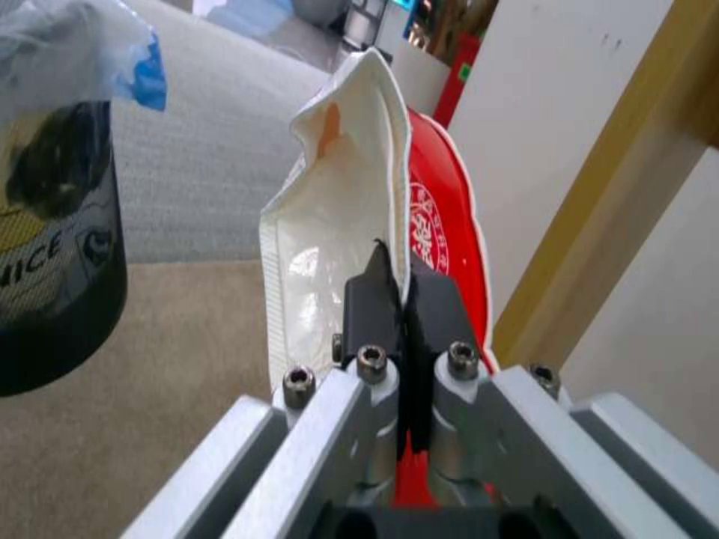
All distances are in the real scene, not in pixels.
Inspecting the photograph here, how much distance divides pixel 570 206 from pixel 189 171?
0.983m

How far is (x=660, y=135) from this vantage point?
295mm

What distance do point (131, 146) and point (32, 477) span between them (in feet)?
2.439

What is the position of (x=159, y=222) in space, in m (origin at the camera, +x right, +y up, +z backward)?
(-0.448, 0.082, -0.809)

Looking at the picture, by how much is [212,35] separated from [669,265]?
2.371 m

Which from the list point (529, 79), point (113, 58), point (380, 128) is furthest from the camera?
point (529, 79)

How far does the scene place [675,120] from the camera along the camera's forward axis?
0.299 meters

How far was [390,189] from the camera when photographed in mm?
118

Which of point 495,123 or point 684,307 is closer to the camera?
point 684,307

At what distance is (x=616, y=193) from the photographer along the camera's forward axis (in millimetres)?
305

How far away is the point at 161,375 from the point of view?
557 mm

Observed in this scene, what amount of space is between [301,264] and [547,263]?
258 millimetres

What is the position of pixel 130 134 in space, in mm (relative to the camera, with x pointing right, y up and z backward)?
(-641, 289, -1004)

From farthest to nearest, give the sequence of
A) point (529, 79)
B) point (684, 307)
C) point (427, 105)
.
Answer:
point (427, 105)
point (529, 79)
point (684, 307)

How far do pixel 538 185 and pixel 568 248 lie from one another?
693 millimetres

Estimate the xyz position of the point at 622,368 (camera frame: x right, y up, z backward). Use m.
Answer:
(0.597, -0.165, -0.805)

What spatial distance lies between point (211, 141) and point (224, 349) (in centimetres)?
75.9

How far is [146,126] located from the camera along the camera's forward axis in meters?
1.070

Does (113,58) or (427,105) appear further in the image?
(427,105)

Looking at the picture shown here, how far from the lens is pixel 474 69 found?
104.0 cm

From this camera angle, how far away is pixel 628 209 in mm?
347

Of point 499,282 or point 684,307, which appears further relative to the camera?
point 499,282

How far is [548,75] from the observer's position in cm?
89.7
